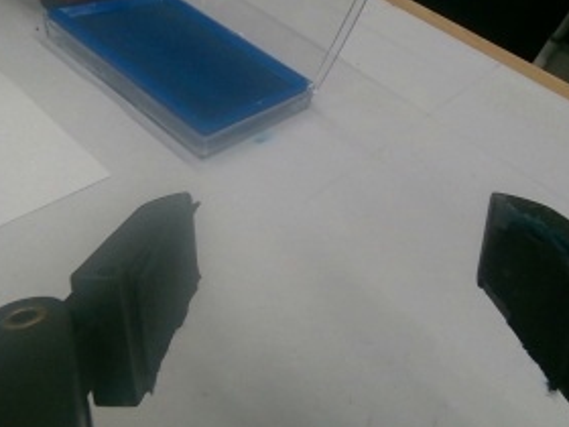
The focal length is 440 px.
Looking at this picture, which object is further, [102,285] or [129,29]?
[129,29]

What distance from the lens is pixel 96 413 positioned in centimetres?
13.2

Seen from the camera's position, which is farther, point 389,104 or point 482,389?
point 389,104

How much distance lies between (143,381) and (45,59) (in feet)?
0.775

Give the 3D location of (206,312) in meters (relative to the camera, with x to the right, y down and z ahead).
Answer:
(-0.028, 0.036, 0.163)

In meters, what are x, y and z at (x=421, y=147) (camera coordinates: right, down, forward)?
(0.084, -0.040, 0.266)

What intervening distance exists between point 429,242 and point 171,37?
0.190 m

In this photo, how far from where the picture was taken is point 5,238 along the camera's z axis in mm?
167

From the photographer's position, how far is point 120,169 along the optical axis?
20.3 centimetres

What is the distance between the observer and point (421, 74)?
0.337 metres

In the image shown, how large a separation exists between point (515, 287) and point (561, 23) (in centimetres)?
164.6

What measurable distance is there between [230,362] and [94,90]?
167 mm

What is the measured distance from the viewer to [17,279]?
0.157 meters

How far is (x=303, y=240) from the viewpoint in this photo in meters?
0.196

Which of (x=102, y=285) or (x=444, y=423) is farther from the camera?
(x=444, y=423)

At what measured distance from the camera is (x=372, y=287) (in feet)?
0.610

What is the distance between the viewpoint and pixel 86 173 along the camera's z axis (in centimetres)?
19.7

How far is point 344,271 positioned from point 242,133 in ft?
0.303

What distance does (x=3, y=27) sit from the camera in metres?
0.261

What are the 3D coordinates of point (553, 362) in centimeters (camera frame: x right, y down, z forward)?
(4.7, 2.6, 7.4)

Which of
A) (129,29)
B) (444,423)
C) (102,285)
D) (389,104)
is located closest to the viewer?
(102,285)

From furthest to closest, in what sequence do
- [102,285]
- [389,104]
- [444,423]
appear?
[389,104] → [444,423] → [102,285]

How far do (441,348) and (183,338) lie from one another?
0.099m
